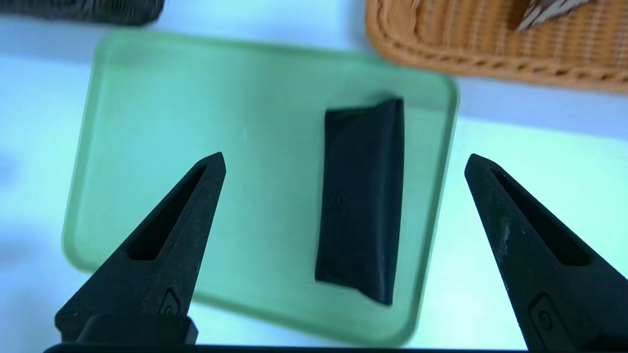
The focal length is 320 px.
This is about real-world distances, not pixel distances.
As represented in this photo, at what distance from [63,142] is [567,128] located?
0.521m

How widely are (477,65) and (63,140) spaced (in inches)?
16.97

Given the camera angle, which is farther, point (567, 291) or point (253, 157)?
point (253, 157)

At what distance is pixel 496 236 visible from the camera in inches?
3.74

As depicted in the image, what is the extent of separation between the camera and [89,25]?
366 mm

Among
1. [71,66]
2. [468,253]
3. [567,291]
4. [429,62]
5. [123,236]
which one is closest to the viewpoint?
[567,291]

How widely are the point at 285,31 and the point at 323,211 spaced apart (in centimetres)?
18.9

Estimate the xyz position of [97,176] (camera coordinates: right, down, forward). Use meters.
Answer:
(-0.245, -0.002, 0.353)

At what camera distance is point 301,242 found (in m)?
0.310

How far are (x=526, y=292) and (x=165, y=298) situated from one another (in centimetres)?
8.9

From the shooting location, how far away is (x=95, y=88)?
0.360 metres

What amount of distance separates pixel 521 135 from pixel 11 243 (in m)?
0.561

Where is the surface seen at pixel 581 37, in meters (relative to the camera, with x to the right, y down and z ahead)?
(0.230, -0.123, 0.274)

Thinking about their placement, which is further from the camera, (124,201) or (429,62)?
(124,201)

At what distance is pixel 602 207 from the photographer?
270 mm

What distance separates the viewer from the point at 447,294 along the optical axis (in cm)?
28.8

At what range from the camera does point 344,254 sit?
270 mm

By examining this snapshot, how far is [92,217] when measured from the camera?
35.1cm

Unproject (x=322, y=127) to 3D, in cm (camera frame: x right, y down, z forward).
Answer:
(0.6, -5.0, 31.1)

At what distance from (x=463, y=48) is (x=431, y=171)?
11.6 centimetres

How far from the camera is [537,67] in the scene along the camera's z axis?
215mm

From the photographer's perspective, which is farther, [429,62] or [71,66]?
[71,66]

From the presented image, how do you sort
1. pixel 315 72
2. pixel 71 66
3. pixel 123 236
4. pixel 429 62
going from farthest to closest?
pixel 71 66 > pixel 123 236 > pixel 315 72 > pixel 429 62
